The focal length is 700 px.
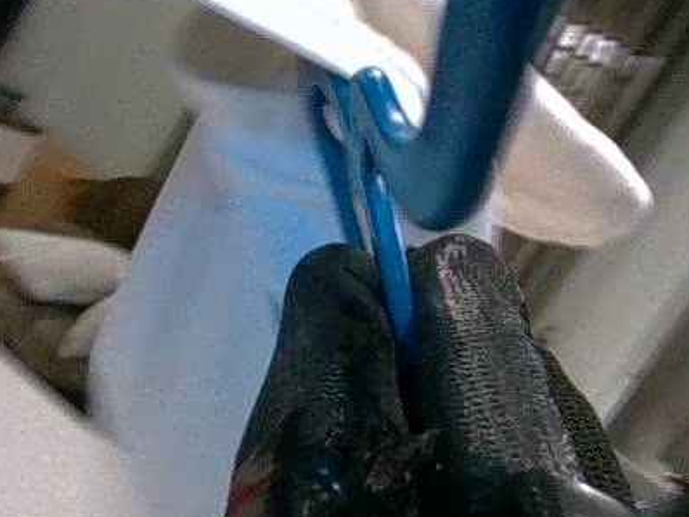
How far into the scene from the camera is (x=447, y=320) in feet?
0.235

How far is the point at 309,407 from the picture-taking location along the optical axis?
0.211ft

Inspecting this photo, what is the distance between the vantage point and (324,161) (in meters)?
0.112

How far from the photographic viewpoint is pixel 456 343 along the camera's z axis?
0.069 m

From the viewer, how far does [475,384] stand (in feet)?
0.211

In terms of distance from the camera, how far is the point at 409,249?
0.280 ft

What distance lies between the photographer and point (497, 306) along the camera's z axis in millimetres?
74

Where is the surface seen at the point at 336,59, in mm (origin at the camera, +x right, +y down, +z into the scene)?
(-1, -29, 100)

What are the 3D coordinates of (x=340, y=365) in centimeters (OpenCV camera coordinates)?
(0.0, 1.0, 6.8)

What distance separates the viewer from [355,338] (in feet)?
0.233

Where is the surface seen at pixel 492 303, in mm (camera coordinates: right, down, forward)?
(16, 5, 74)

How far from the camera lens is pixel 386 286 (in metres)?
0.079
